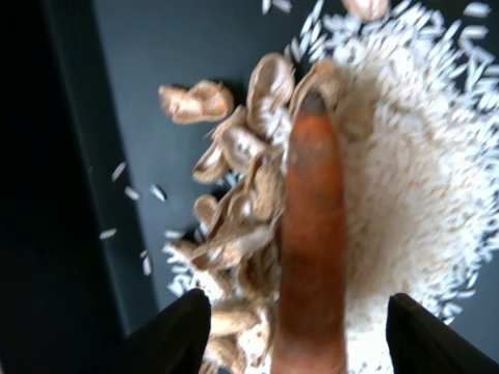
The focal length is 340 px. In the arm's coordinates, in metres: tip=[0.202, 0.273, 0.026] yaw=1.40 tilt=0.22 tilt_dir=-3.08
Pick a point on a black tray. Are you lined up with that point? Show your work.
Black tray: pixel (137, 45)
Spot straight below the gripper: (295, 307)
Gap right in the picture ≈ -0.054 m
Gap up in the picture ≈ 0.074 m
Picture right, in the arm's axes = (cos(yaw), sin(yaw)) = (cos(1.40), sin(1.40)) = (0.170, 0.985)
Picture up, in the arm's axes = (-sin(yaw), cos(yaw)) = (-0.985, 0.170)
Move = gap right × picture right + gap up × picture up = -0.054 × (0.170, 0.985) + 0.074 × (-0.985, 0.170) = (-0.082, -0.041) m
Target = tip + move = (0.202, 0.273) + (-0.082, -0.041) = (0.120, 0.232) m
Distance to move = √((-0.082)² + (-0.041)²) = 0.092 m
Lined up (within 0.02 m)? 0.092 ≥ 0.02, so no
